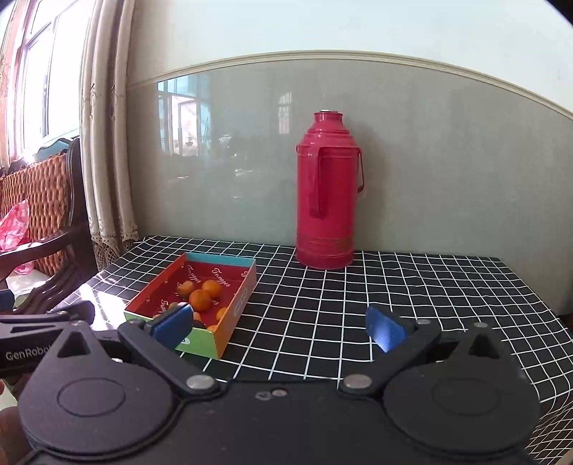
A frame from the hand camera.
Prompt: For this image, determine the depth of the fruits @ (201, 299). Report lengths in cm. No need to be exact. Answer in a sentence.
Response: The camera is separated from the fruits @ (201, 299) by 45 centimeters.

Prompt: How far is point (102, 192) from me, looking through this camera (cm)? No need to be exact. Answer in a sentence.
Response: In this image, the depth of point (102, 192) is roughly 69 centimeters.

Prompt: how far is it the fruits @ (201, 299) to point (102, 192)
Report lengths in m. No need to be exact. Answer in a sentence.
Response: Between the fruits @ (201, 299) and point (102, 192), the distance is 0.55 meters.

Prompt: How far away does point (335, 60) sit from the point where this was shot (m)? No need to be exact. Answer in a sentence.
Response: The distance from the camera to point (335, 60) is 0.57 meters.

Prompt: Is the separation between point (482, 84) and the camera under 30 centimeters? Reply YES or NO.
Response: NO

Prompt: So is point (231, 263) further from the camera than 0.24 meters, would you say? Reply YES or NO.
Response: YES

